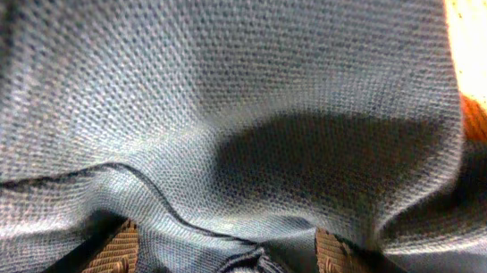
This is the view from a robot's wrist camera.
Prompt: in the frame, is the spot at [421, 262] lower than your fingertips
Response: yep

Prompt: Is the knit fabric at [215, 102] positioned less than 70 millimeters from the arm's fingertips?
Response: yep

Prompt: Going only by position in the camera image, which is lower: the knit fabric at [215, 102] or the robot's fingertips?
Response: the robot's fingertips

